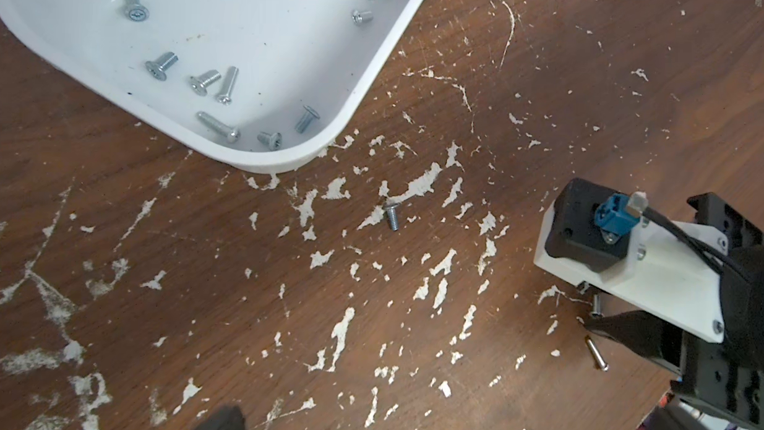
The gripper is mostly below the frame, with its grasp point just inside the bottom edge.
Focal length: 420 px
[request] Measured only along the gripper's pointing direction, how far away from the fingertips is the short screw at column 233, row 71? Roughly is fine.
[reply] 188 mm
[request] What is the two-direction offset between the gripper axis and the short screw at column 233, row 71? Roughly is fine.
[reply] Left: 124 mm, then up: 36 mm
